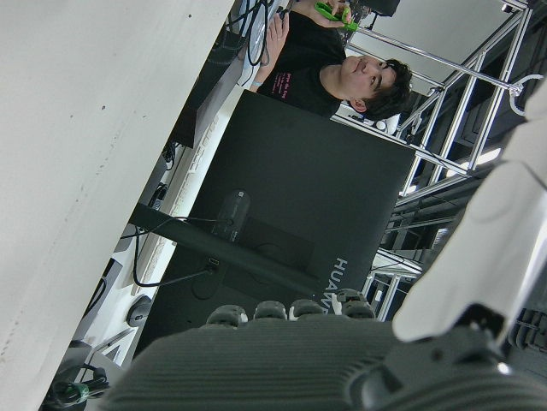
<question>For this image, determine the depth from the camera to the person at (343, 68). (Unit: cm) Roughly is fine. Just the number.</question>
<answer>138</answer>
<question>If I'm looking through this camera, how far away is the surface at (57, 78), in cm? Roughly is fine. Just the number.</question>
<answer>25</answer>
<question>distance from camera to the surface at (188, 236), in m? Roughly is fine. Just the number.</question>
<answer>0.57</answer>
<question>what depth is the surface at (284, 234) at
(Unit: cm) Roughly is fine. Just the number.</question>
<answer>65</answer>
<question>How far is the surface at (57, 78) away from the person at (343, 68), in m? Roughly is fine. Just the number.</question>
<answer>1.25</answer>
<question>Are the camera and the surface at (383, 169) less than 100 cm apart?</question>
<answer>yes</answer>
